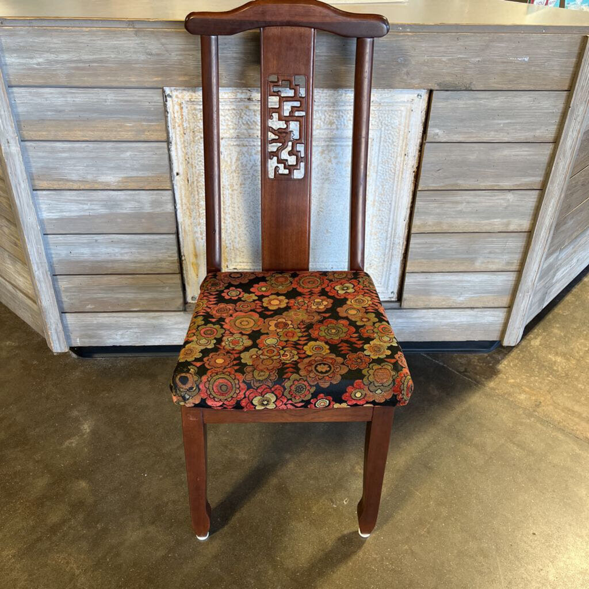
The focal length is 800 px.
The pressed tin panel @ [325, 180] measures 0.58 metres across.
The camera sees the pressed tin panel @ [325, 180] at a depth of 1.96 metres.
